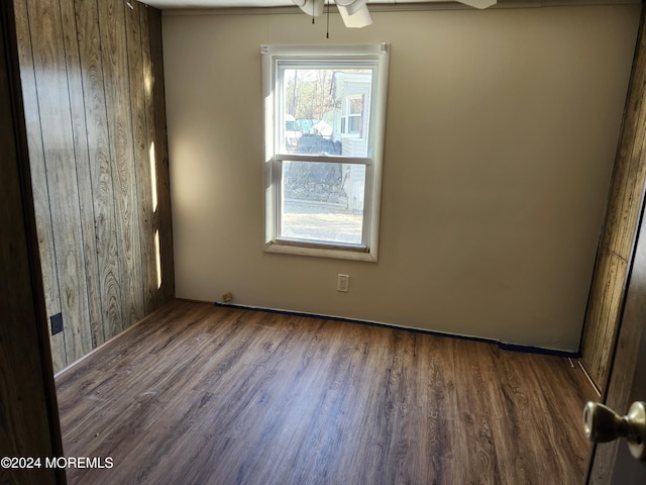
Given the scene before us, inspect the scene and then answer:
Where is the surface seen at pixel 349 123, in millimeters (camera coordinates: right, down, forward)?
(194, -858, 3053)

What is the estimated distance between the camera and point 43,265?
7.66 ft

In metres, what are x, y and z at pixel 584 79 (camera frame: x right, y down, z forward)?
(1.60, -1.00, 2.58)

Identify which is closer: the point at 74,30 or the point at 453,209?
the point at 74,30

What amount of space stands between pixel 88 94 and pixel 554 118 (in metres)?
2.88

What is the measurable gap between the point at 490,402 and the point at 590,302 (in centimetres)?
106

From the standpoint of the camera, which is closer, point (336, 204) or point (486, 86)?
point (486, 86)

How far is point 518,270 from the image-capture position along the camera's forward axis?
2.92 metres

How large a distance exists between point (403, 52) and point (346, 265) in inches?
60.9

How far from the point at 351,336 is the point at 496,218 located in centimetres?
132

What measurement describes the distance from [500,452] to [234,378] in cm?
149

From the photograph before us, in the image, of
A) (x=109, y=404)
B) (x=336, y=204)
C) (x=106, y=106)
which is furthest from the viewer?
(x=336, y=204)

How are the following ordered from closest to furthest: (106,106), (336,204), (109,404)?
(109,404)
(106,106)
(336,204)

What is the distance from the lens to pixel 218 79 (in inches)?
124

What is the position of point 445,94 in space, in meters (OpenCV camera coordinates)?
(0.81, -0.98, 2.79)

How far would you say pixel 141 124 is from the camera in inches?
120

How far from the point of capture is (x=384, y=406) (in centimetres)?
232

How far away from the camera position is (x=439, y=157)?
114 inches

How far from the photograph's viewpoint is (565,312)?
9.54ft

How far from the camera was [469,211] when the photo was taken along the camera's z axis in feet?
9.58

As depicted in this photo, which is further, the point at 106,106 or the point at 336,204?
the point at 336,204

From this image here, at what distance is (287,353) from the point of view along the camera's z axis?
2.87 meters

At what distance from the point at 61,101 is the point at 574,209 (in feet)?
10.4
